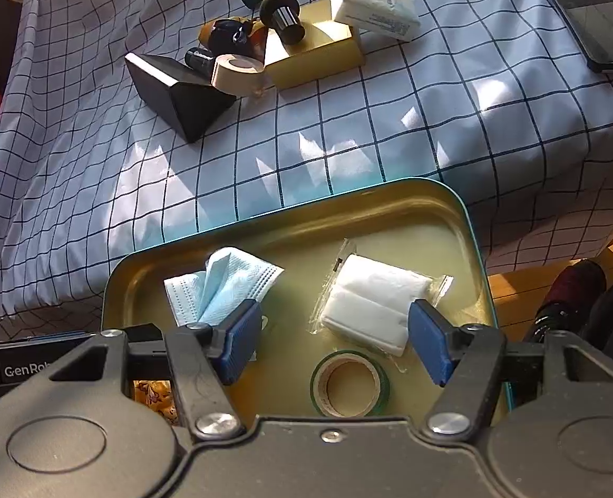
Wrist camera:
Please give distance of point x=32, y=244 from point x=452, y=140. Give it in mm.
517 mm
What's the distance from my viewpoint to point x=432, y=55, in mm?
279 mm
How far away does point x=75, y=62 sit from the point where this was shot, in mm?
563 mm
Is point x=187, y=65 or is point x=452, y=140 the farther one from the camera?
point x=187, y=65
